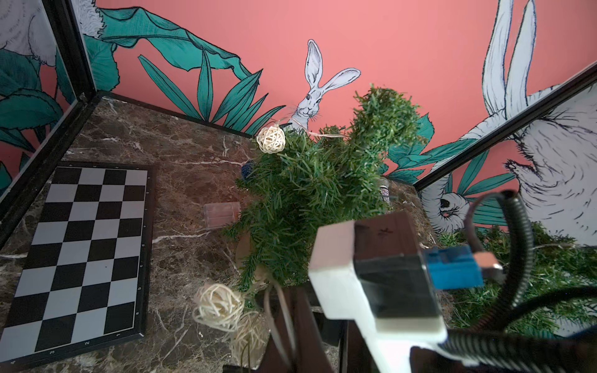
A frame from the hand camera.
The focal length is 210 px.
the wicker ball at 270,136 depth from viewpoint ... 0.231 metres
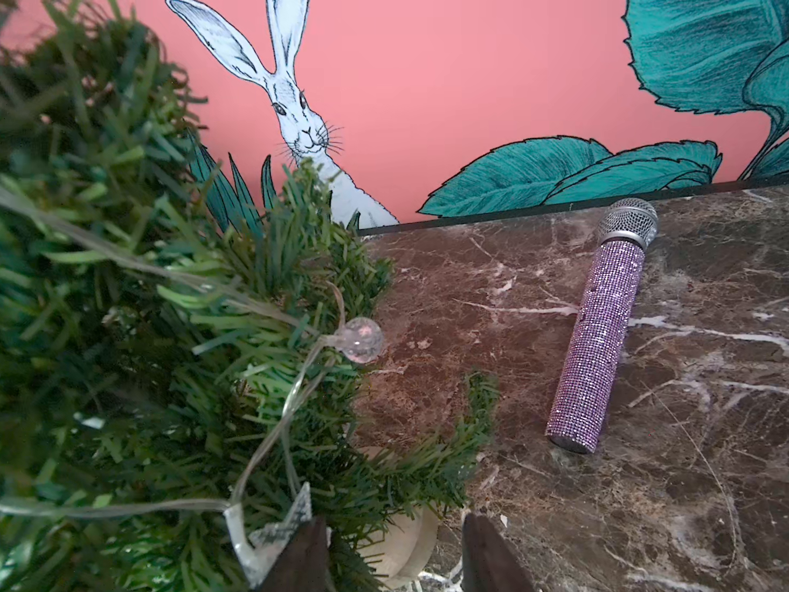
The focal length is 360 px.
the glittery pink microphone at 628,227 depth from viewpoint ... 0.333 metres
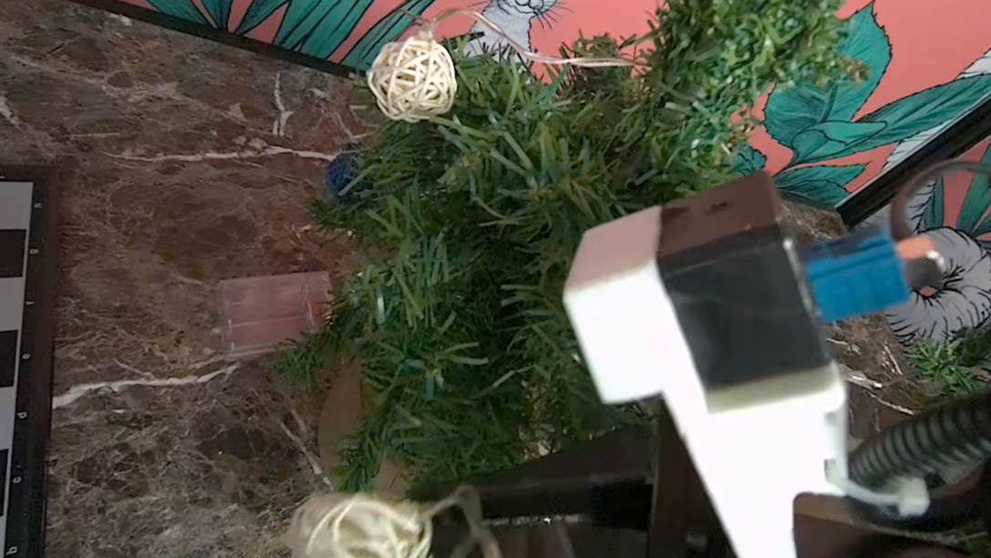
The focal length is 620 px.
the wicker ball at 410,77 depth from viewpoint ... 0.223 metres
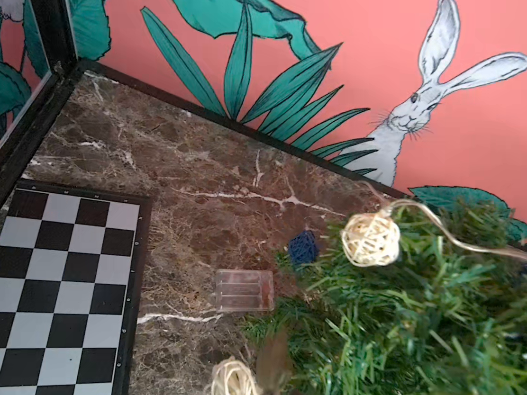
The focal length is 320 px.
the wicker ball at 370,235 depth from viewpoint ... 0.173 metres
